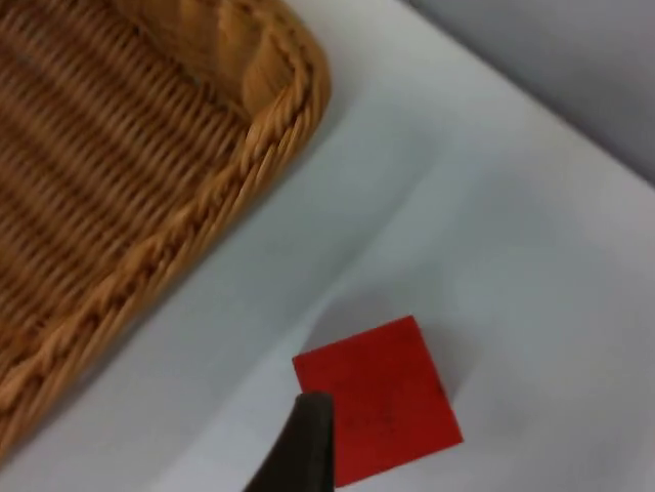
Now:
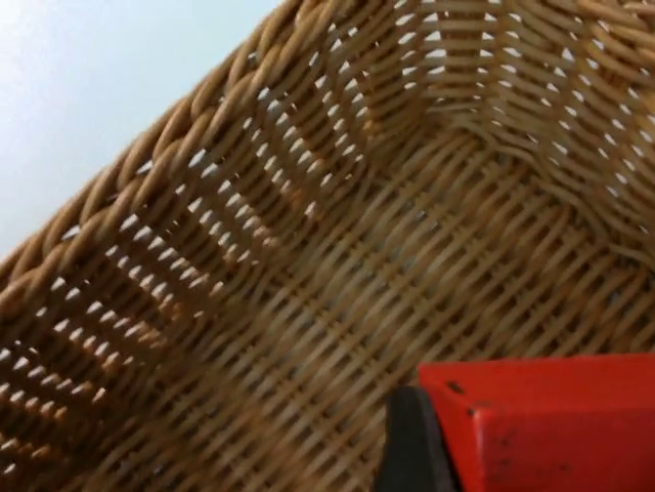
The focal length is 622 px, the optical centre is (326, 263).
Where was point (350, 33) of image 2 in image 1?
out of view
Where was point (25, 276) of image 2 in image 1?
out of view
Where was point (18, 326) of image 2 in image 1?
out of view
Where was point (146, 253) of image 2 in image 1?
out of view
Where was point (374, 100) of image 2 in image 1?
out of view
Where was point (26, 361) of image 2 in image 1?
out of view
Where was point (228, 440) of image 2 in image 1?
out of view
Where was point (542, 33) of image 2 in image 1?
out of view
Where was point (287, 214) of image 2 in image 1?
out of view
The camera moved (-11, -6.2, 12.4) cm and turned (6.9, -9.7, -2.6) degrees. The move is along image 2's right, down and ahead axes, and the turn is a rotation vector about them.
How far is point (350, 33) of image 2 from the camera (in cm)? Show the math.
Same point in image 1: out of view, so can't triangulate
Depth by eye ≈ 17.0 cm
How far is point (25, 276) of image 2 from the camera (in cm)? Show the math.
Same point in image 1: out of view, so can't triangulate
Depth by eye ≈ 15.4 cm
